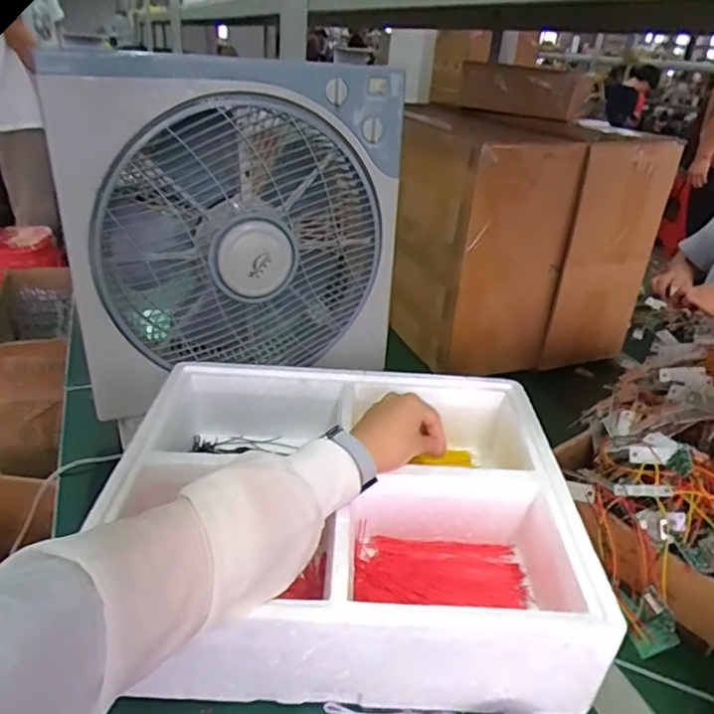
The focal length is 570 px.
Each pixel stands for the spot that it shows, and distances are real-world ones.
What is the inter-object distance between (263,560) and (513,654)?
186 mm

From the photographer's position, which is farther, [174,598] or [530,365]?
[530,365]

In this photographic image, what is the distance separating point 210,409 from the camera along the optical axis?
663 millimetres

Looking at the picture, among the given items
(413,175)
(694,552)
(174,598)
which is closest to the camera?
(174,598)

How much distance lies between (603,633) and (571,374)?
24.73 inches

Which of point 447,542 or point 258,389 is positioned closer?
point 447,542

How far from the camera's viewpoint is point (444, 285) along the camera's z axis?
82.5 cm

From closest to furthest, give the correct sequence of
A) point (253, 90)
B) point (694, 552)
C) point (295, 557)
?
point (295, 557) → point (694, 552) → point (253, 90)

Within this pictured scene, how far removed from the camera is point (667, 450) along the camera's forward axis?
55.0 cm

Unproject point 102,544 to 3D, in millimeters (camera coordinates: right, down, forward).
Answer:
(-145, 107, 326)

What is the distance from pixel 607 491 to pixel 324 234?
1.353 feet

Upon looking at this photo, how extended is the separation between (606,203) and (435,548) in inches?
21.87

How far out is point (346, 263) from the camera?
700 mm

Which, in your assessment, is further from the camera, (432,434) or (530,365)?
(530,365)

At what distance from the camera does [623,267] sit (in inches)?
34.59

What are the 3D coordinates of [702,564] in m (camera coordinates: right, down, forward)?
(0.288, 0.173, 0.476)

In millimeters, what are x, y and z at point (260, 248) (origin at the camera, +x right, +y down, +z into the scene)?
(-107, -120, 632)

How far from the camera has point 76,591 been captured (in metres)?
0.30

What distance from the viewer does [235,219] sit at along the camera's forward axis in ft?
2.01

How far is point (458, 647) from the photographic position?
0.39 m

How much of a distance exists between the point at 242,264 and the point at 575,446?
1.348ft

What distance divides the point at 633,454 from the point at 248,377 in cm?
41.8

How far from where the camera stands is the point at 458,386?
650mm
